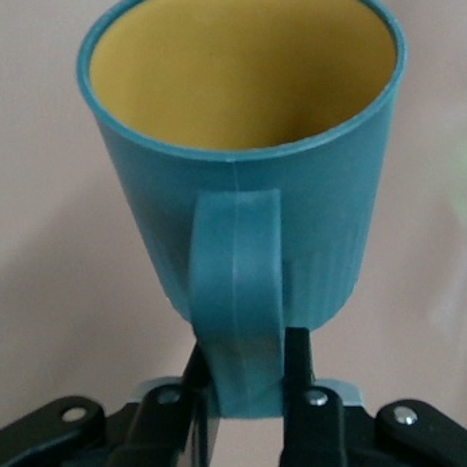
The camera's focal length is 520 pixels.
Would `dist(the cup) < dist(the handle)` evaluate to true, with dist measured from the camera?
no
Scanning this photo from bottom to top, which of the cup or the handle do you reach last?
the cup
Moving straight at a fixed speed, which of the cup or the handle would take the camera fewer seconds to touch?
the handle
